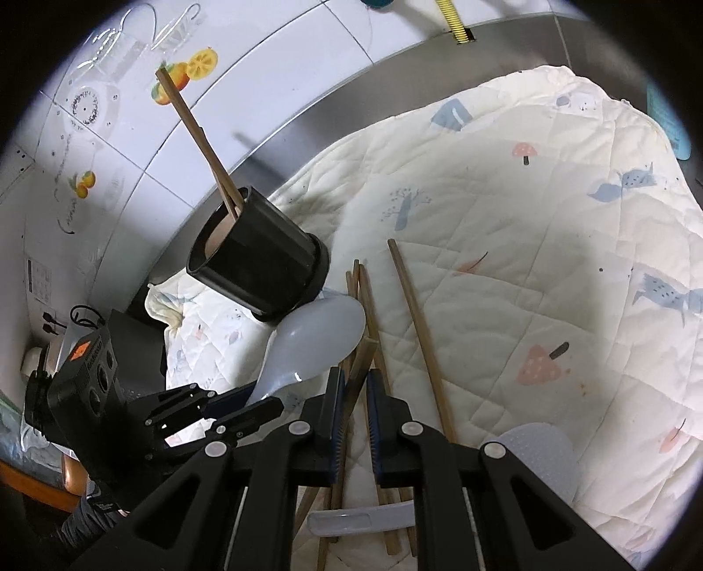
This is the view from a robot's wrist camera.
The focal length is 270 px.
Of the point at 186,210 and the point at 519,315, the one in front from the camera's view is the point at 519,315.
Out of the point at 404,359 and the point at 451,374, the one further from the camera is the point at 404,359.
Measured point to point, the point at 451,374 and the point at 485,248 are ten centimetres apart.
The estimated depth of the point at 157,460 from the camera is twelve centimetres.
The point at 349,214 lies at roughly thirty centimetres from the camera.
